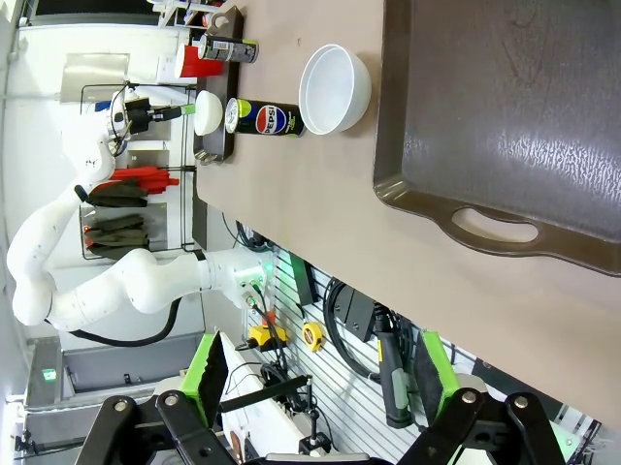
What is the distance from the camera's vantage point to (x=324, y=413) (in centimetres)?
82.5

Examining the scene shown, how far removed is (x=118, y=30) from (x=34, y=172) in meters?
2.000

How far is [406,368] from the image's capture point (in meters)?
0.572

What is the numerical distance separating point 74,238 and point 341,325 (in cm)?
415.2

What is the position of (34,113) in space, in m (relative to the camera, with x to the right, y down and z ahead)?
(-3.227, -1.475, 2.995)

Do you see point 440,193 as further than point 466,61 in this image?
Yes

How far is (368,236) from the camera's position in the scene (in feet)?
1.412

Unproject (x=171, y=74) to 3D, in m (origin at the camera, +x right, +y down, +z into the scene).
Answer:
(-1.679, -1.993, 3.666)

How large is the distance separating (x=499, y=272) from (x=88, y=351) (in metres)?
5.245

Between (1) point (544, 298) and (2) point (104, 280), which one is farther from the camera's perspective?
(2) point (104, 280)

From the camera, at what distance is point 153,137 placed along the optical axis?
3894mm

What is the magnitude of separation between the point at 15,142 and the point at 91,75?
1.233 m

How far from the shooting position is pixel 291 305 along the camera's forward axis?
0.917 m

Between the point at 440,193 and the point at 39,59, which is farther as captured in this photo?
the point at 39,59

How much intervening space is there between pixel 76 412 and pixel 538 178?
166.99 inches

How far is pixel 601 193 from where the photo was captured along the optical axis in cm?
19.5

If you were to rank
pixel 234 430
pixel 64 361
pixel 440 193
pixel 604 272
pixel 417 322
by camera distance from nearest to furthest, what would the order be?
pixel 604 272 < pixel 440 193 < pixel 417 322 < pixel 234 430 < pixel 64 361

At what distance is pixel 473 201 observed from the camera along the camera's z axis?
0.298 m

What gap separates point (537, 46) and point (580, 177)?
114 millimetres

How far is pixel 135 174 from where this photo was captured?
3.832 meters

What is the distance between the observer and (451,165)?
314mm

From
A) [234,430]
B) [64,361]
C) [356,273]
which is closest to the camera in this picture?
[356,273]

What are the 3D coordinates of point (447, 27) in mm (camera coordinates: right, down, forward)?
(136, -212, 287)
